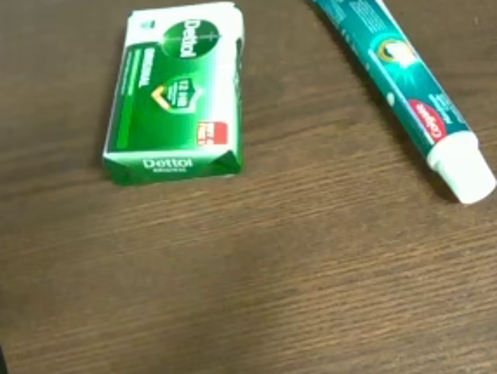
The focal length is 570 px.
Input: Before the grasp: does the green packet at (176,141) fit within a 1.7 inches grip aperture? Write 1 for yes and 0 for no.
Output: 0
